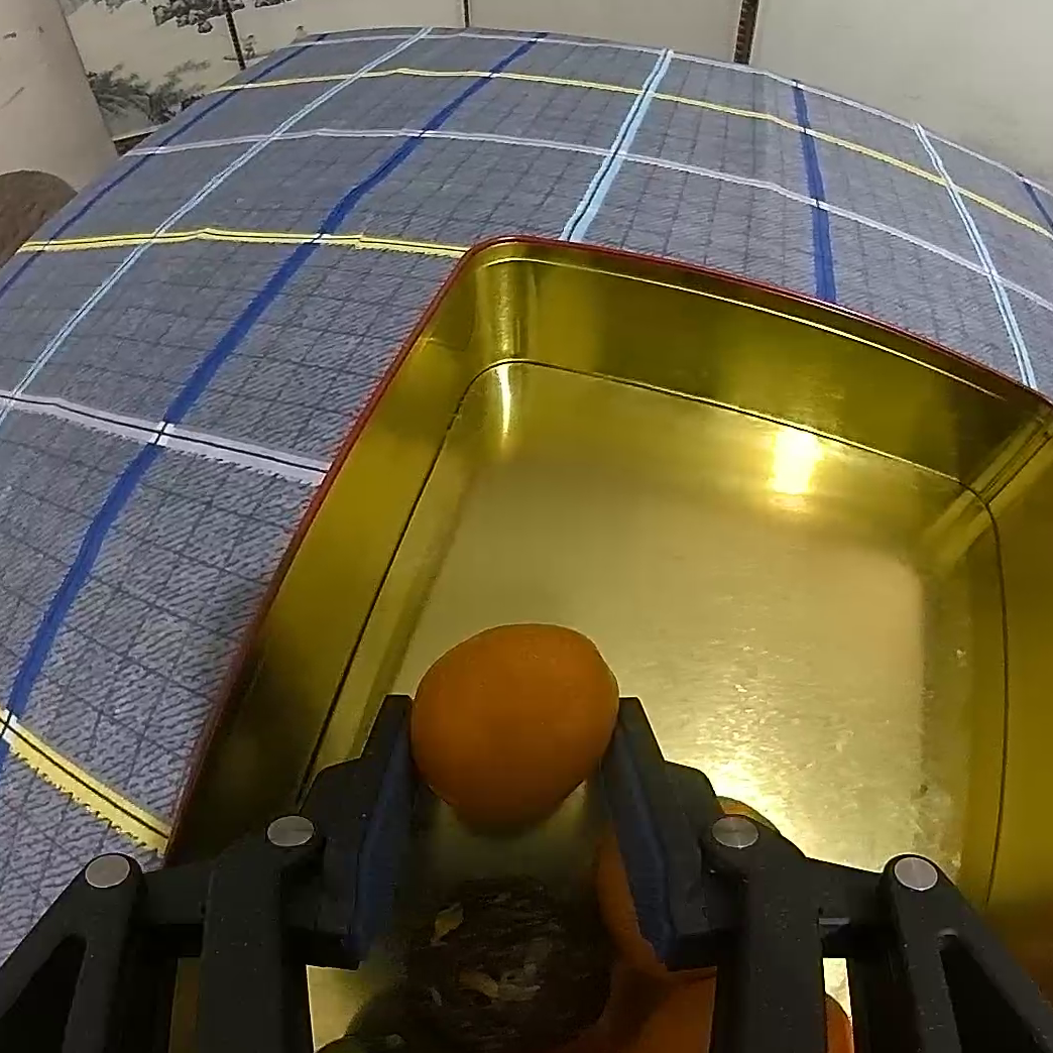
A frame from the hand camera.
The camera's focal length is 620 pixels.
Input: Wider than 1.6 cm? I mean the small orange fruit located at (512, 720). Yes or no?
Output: yes
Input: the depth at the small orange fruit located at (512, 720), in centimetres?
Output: It's roughly 9.7 cm from the lens.
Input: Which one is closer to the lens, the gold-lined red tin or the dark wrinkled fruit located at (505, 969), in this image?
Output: Looks like the dark wrinkled fruit.
